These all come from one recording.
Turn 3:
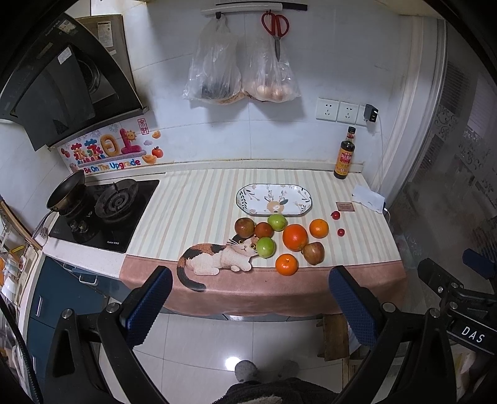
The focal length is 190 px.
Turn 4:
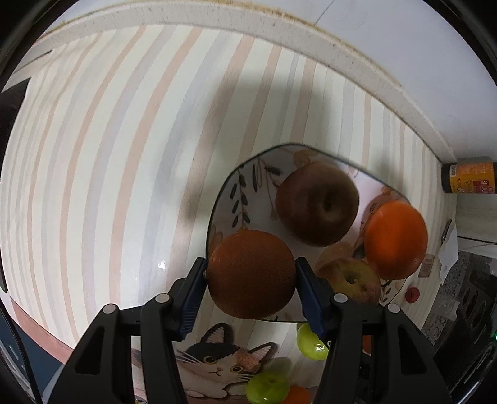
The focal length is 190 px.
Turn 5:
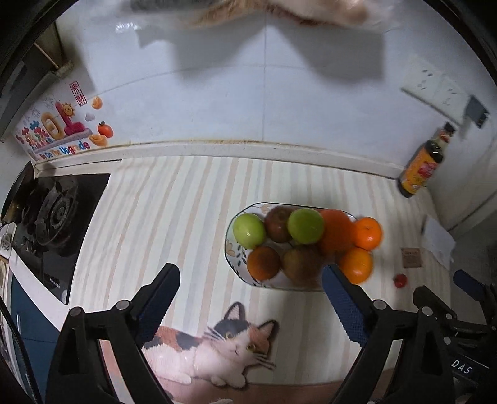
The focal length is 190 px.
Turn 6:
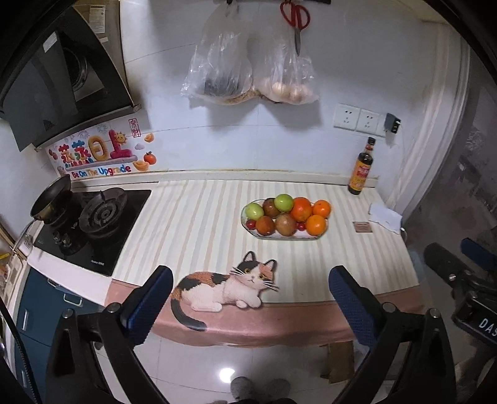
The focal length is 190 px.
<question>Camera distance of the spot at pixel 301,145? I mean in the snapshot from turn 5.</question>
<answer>The camera is 41.2 centimetres from the spot at pixel 301,145.</answer>
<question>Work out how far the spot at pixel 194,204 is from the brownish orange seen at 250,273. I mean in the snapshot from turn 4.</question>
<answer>Looks like 9.4 centimetres.</answer>
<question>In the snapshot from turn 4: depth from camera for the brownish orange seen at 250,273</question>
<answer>It's roughly 8.8 centimetres from the lens.</answer>
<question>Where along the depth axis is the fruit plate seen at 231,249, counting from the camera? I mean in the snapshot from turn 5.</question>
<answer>32.1 centimetres, roughly.</answer>
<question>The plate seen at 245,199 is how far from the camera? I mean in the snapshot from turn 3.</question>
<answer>The plate seen at 245,199 sits about 70.9 centimetres away.</answer>
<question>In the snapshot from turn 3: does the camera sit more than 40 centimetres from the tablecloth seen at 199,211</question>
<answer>Yes.</answer>
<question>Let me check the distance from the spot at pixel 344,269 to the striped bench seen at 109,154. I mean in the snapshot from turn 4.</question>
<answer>Around 22.8 centimetres.</answer>
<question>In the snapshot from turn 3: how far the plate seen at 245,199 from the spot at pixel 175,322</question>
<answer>About 101.6 centimetres.</answer>
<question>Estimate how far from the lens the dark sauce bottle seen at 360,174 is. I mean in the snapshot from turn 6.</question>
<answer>The camera is 62.8 centimetres from the dark sauce bottle seen at 360,174.</answer>
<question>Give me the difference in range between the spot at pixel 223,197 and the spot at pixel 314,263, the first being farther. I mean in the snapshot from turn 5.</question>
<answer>About 13.0 centimetres.</answer>
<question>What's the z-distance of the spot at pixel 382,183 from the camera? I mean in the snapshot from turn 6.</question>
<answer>72.1 centimetres.</answer>
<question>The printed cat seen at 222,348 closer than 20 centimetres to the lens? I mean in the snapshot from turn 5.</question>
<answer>No.</answer>
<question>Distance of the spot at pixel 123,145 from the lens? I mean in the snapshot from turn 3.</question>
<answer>Looks like 75.3 centimetres.</answer>
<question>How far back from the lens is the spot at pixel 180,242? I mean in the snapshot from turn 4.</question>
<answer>15.9 centimetres from the camera.</answer>
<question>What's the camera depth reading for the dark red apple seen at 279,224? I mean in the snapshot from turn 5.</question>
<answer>Roughly 30.1 centimetres.</answer>
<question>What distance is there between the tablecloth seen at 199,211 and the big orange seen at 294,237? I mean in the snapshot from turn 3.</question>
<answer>Roughly 36.2 centimetres.</answer>
